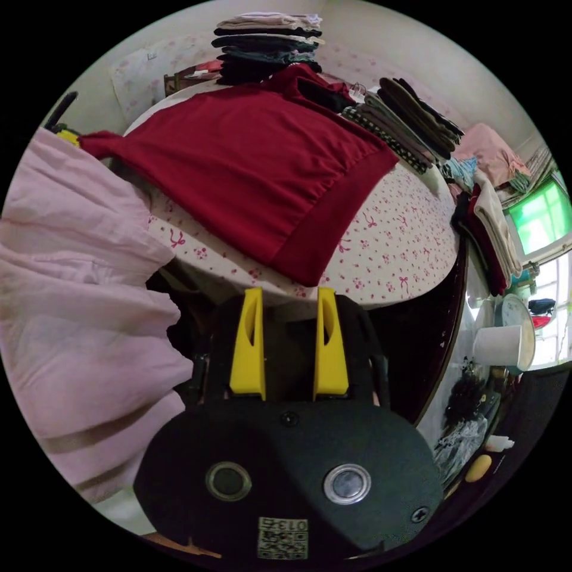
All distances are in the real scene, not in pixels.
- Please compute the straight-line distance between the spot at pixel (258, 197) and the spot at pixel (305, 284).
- 0.152 m.
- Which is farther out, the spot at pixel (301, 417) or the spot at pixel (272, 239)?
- The spot at pixel (272, 239).
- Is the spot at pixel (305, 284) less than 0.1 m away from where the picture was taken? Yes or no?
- No.
